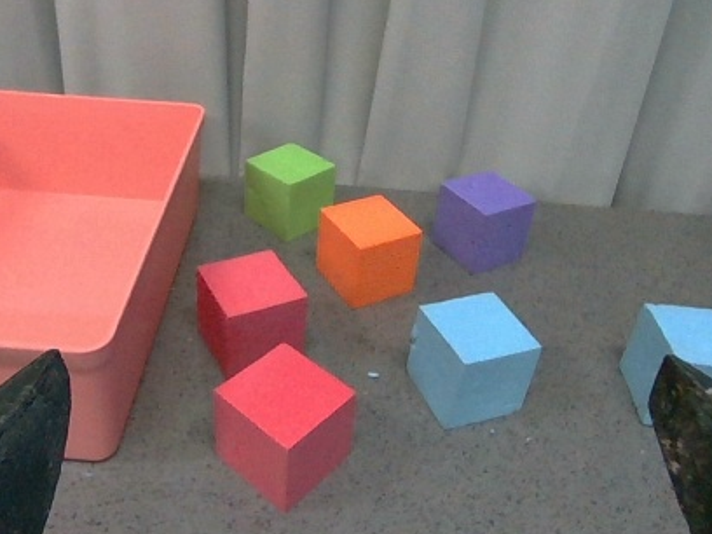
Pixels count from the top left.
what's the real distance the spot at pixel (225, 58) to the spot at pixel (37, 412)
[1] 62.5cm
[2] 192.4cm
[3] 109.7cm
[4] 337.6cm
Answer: [1]
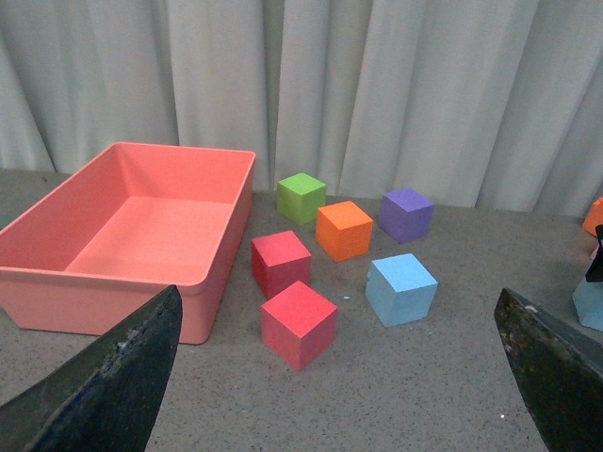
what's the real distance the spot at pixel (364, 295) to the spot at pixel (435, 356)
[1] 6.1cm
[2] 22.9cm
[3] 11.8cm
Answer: [3]
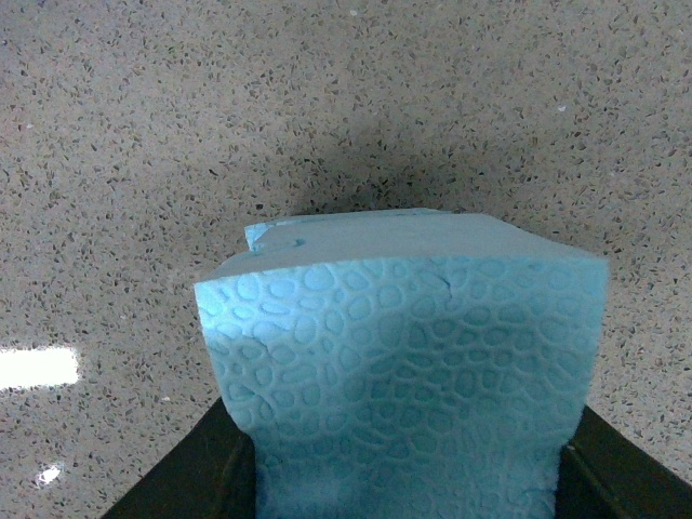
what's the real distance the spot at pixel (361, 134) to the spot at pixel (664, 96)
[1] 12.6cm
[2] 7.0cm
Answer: [1]
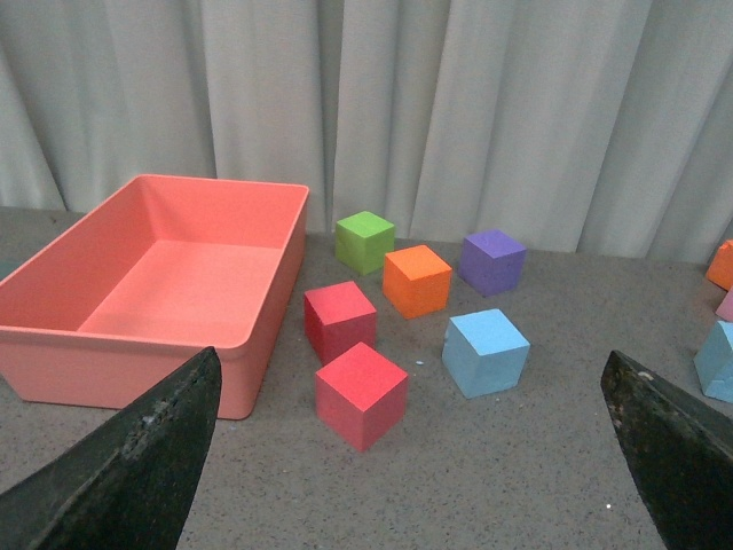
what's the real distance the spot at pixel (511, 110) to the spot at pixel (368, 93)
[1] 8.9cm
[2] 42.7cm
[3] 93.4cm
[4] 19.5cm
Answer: [4]
